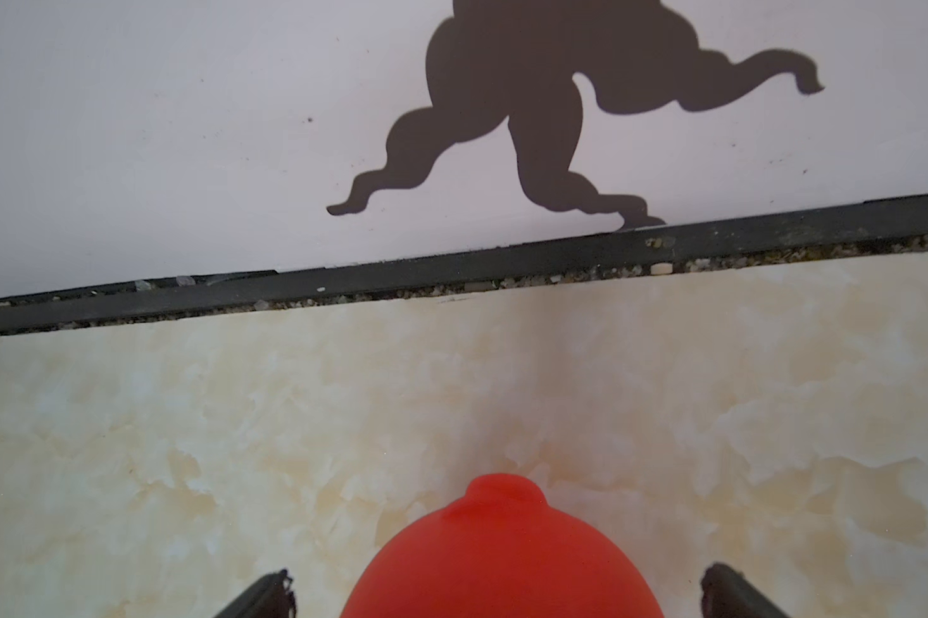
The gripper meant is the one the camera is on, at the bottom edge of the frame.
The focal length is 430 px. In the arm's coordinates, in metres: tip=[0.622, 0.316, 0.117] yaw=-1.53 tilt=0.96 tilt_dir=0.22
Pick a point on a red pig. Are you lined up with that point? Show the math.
Red pig: at (497, 598)
Where the gripper would land if lowered vertically: (497, 595)
Gap right in the image ≈ 0.000 m
Gap up in the image ≈ 0.000 m
Image right, in the arm's axes = (cos(yaw), sin(yaw)) = (cos(-1.53), sin(-1.53)) = (0.041, -0.999)
Image up, in the arm's axes = (-sin(yaw), cos(yaw)) = (0.999, 0.041)
Move = gap right × image right + gap up × image up = 0.000 × (0.041, -0.999) + 0.000 × (0.999, 0.041) = (0.000, 0.000) m
Target = tip + move = (0.622, 0.316) + (0.000, 0.000) = (0.622, 0.316) m
Length of the move = √(0.000² + 0.000²) = 0.000 m
Lined up (within 0.02 m)? 0.000 < 0.02, so yes
